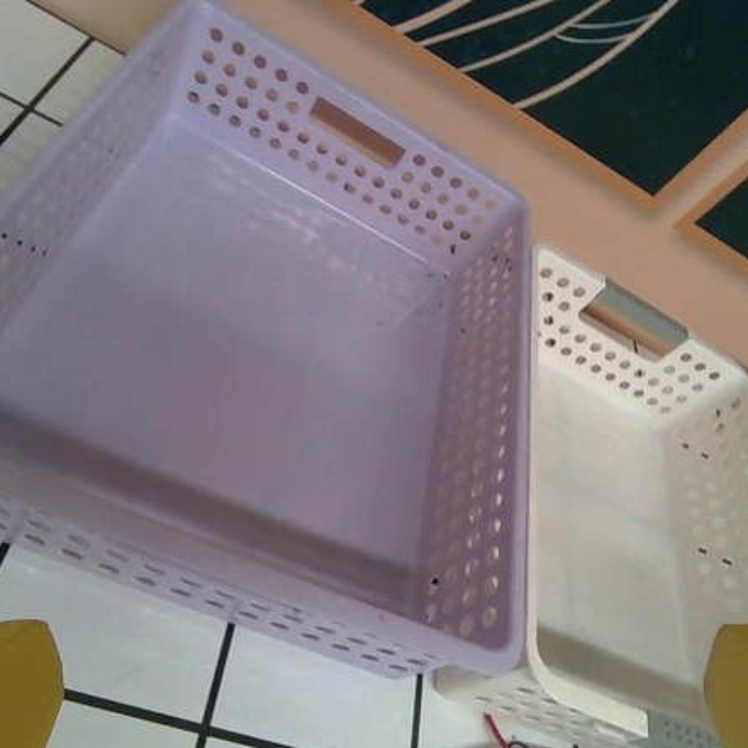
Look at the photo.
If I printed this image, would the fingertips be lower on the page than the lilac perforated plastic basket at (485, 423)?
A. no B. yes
B
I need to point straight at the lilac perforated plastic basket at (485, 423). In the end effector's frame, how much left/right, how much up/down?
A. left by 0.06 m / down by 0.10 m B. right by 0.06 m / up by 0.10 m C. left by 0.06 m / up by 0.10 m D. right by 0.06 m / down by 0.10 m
D
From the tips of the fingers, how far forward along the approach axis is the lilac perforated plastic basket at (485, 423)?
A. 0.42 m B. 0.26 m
B
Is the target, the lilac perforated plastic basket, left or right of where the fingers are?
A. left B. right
B
